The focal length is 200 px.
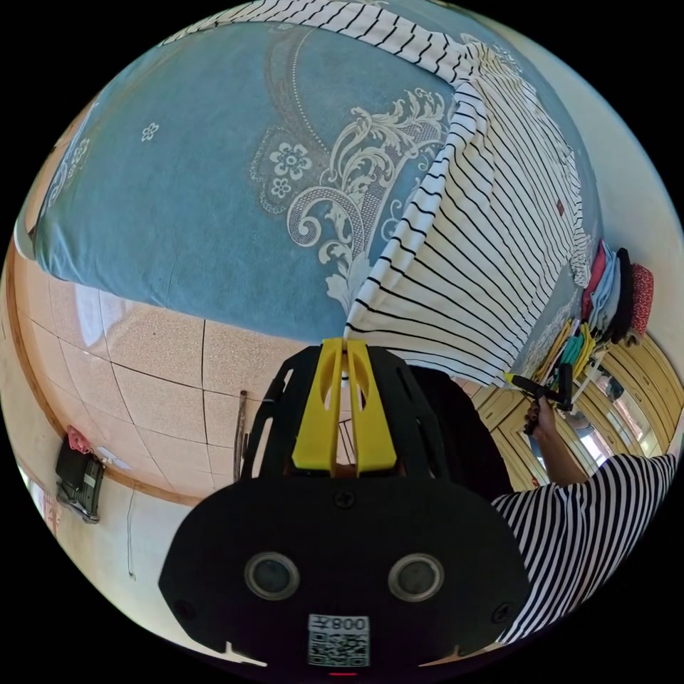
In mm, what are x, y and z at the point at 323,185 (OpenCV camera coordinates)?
(-27, -191, 190)

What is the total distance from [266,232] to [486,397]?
2706 millimetres

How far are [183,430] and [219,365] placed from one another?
81.6 cm

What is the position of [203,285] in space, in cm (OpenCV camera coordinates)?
(-18.3, -8.0, 21.0)

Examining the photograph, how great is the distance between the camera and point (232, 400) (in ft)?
3.60

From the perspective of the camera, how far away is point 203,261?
0.640ft

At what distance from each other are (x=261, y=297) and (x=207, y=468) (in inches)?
90.00

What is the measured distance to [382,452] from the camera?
0.07m

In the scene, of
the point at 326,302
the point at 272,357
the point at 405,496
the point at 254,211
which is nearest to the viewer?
the point at 405,496

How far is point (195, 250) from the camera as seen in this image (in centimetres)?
18.4

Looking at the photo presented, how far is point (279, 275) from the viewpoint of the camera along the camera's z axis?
0.774 feet

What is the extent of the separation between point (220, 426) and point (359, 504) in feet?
5.16

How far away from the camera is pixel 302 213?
0.665 feet

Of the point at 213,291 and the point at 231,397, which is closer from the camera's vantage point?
the point at 213,291

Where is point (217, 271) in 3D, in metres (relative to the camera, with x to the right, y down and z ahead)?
(-0.160, -0.095, 0.208)

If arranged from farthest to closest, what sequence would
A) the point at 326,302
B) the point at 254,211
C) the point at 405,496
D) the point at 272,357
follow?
the point at 272,357 → the point at 326,302 → the point at 254,211 → the point at 405,496

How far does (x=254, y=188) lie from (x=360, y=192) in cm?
12.8

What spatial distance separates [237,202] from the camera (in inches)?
6.81

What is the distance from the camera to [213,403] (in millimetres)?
1073

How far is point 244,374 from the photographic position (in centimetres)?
100.9

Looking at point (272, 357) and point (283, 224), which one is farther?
point (272, 357)

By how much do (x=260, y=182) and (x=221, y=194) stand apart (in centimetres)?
4.8

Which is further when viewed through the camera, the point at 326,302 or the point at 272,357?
the point at 272,357
